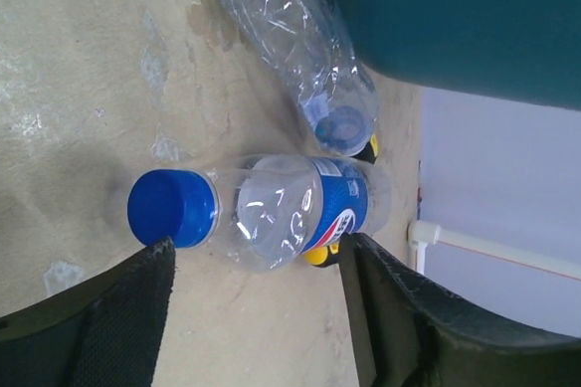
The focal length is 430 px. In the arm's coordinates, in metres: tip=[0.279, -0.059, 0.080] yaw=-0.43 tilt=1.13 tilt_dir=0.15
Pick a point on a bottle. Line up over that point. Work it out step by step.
Bottle: at (267, 207)
Spot straight below the gripper: (203, 224)
Gap right in the image ≈ 0.032 m
Gap up in the image ≈ -0.003 m
Image right, in the arm's axes = (cos(yaw), sin(yaw)) = (cos(-0.43), sin(-0.43)) = (0.909, -0.417)
Image up, in the arm's axes = (-sin(yaw), cos(yaw)) = (0.417, 0.909)
Move = gap right · image right + gap up · image up = 0.032 · (0.909, -0.417) + (-0.003) · (0.417, 0.909) = (0.028, -0.016) m
New position = tip + move = (0.279, -0.059) + (0.028, -0.016) = (0.307, -0.075) m
Length of the move = √(0.028² + (-0.016)²) = 0.032 m
Already lined up (within 0.02 m)? 0.032 ≥ 0.02, so no
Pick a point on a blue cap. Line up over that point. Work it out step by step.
Blue cap: at (170, 197)
Spot straight below the gripper: (203, 224)
Gap right in the image ≈ -0.008 m
Gap up in the image ≈ 0.012 m
Image right, in the arm's axes = (cos(yaw), sin(yaw)) = (cos(-0.43), sin(-0.43)) = (0.909, -0.417)
Image up, in the arm's axes = (-sin(yaw), cos(yaw)) = (0.417, 0.909)
Move = gap right · image right + gap up · image up = -0.008 · (0.909, -0.417) + 0.012 · (0.417, 0.909) = (-0.002, 0.014) m
New position = tip + move = (0.279, -0.059) + (-0.002, 0.014) = (0.277, -0.045) m
Length of the move = √((-0.002)² + 0.014²) = 0.014 m
Already lined up (within 0.02 m)? 0.014 < 0.02, so yes
